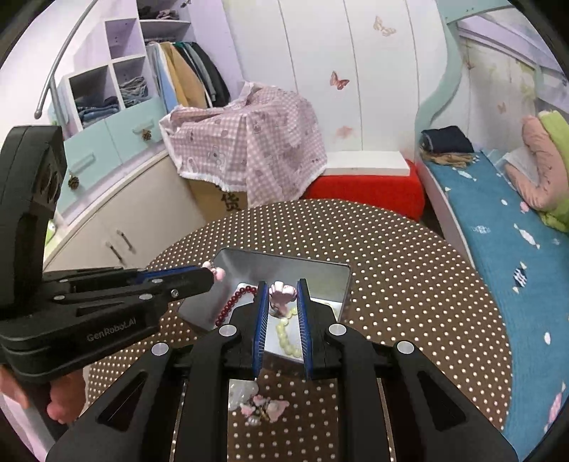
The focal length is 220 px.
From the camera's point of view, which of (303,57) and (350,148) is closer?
(303,57)

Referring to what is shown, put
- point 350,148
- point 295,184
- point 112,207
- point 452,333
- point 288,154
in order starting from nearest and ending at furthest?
point 452,333
point 112,207
point 288,154
point 295,184
point 350,148

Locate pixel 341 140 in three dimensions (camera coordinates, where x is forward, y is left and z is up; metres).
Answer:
(1.388, -0.424, 0.666)

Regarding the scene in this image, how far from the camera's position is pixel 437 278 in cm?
22.2

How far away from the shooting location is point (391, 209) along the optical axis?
3.981ft

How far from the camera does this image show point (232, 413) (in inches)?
6.28

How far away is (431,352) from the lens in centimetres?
16.1

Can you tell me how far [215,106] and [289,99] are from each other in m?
0.50

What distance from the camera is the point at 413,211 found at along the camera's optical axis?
1179mm

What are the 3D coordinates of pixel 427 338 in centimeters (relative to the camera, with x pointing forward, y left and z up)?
(17.3, -15.3, -10.6)

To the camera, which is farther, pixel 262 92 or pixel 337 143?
pixel 337 143

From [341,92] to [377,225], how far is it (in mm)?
1267

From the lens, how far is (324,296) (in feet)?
0.77

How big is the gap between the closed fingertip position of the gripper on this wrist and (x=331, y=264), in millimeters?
80

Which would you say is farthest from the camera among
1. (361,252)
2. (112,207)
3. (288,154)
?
(288,154)

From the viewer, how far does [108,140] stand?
67.0 centimetres

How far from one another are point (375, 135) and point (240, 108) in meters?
0.90

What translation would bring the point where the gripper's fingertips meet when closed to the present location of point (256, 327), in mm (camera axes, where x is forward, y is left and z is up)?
(-47, 11, 0)

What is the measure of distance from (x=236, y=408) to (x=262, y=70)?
1632mm

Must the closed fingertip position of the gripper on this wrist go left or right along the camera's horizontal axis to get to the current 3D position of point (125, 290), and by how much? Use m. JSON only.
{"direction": "left", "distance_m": 0.076}

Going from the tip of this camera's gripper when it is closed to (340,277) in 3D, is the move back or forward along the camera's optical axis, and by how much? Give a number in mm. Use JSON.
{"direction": "forward", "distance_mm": 73}

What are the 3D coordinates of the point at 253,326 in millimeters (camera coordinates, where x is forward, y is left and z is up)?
(83, 11, -36)

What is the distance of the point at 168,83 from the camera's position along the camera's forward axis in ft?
2.75

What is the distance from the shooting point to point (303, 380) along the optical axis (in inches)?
7.01

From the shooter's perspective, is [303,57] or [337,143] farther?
[337,143]

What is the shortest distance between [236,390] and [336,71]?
1.54 metres

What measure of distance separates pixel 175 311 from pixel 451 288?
365 mm
